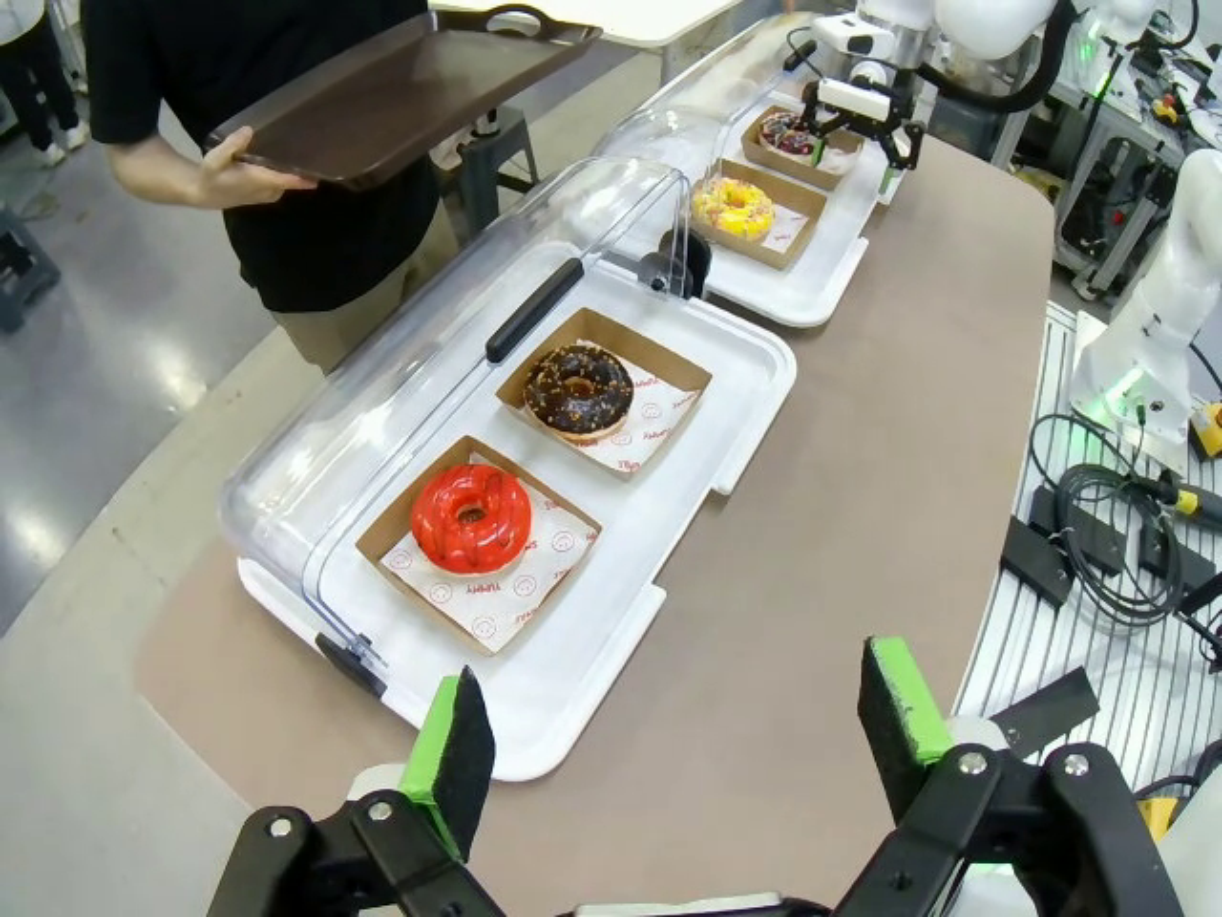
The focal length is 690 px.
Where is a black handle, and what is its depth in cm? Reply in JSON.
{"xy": [569, 272], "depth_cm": 42.1}
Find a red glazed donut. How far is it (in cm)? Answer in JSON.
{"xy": [472, 511], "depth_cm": 51.8}
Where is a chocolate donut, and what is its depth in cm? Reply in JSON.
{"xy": [579, 390], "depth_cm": 58.5}
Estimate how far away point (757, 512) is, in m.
0.565
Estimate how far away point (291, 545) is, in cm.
35.0
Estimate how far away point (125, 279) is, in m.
1.952
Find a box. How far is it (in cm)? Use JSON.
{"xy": [673, 386], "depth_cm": 62.0}
